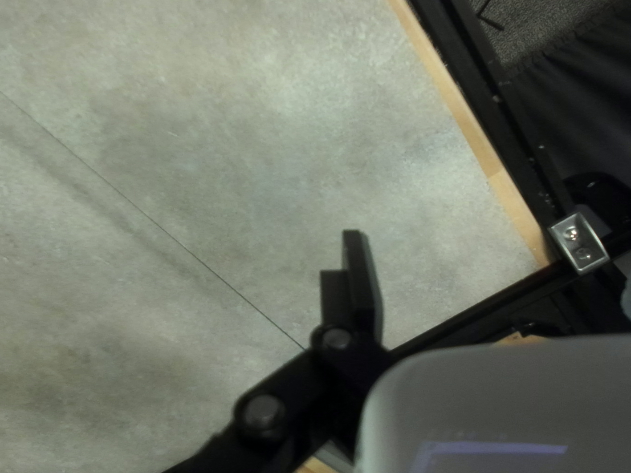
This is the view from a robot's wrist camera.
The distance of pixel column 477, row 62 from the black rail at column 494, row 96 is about 0.021 metres.
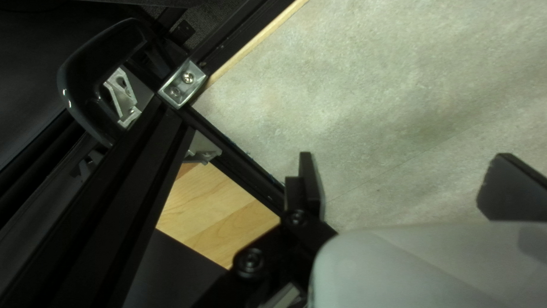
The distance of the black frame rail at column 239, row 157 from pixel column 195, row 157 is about 0.046 metres.
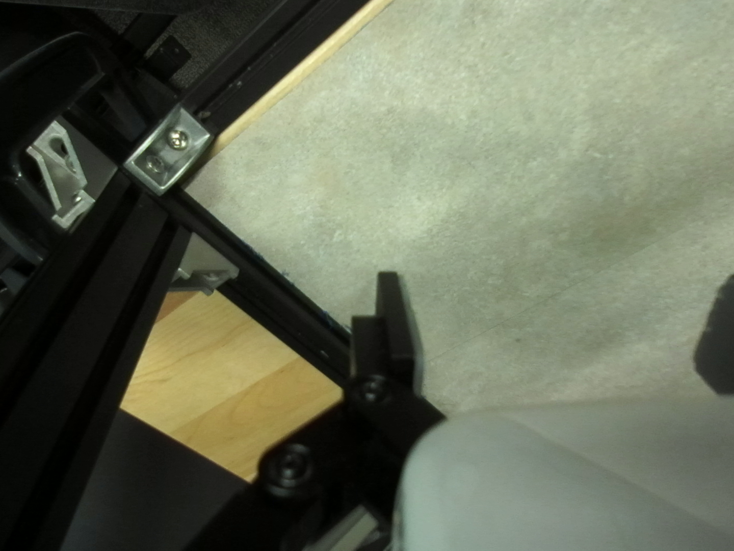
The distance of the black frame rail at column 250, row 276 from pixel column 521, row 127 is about 0.138 metres.
